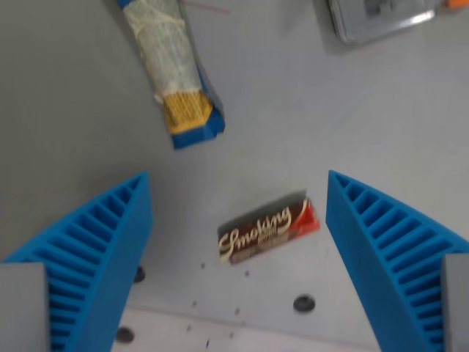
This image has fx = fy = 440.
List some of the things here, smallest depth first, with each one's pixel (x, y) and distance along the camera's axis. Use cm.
- gray metal box: [356, 21]; 26.9 cm
- blue and yellow packet: [190, 116]; 28.0 cm
- brown rolling paper pack: [237, 243]; 32.6 cm

